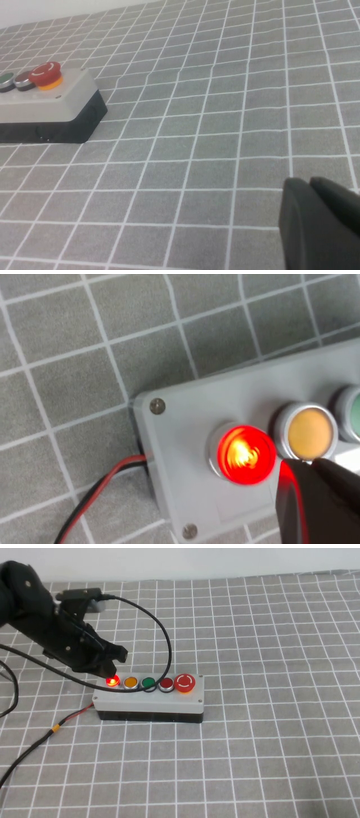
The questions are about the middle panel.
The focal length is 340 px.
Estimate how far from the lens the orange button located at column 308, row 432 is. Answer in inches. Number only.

6.0

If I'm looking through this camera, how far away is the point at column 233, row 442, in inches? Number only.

5.5

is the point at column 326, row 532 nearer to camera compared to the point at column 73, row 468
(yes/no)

Yes

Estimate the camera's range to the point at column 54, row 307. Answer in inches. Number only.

8.0

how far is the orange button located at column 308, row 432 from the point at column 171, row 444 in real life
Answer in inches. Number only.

2.4

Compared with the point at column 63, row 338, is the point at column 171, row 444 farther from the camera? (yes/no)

No

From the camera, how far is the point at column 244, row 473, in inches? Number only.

5.5

